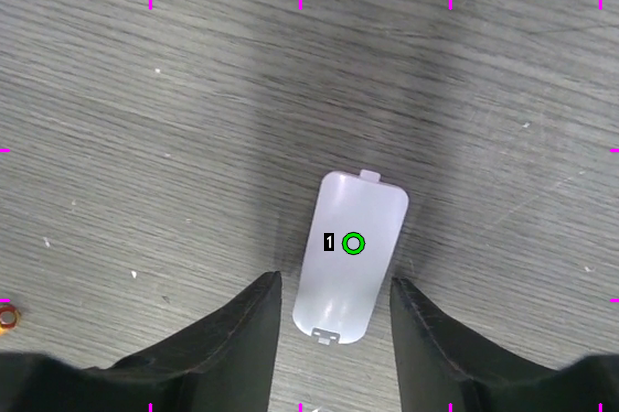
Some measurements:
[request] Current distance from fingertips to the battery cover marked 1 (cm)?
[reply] 1.8
